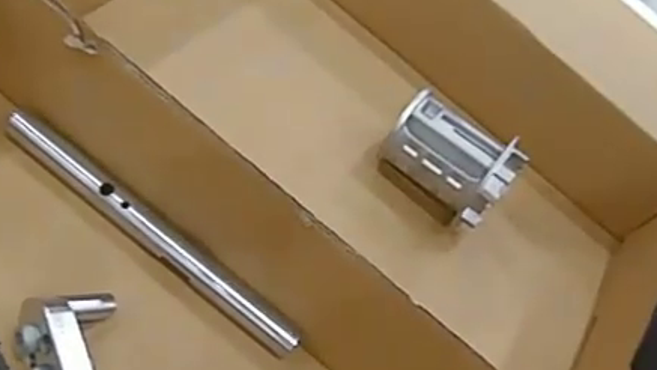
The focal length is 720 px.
<question>What does the ribbed metal cylinder measure across (cm)? No need to be exact.</question>
<answer>4</answer>
<question>From the image, estimate how long the ribbed metal cylinder really is. Answer in cm. No need to be exact.</question>
<answer>6</answer>
<question>Need depth of the ribbed metal cylinder from the camera. Answer in cm. No need to be exact.</question>
<answer>36</answer>
<question>If you measured straight from the ribbed metal cylinder @ (451, 157) to the long metal rod @ (152, 232) with a ruler, what would you get (cm)? No need to be exact.</question>
<answer>15</answer>
<question>Who is nearer to the camera, the long metal rod or the small metal bracket?</question>
<answer>small metal bracket</answer>
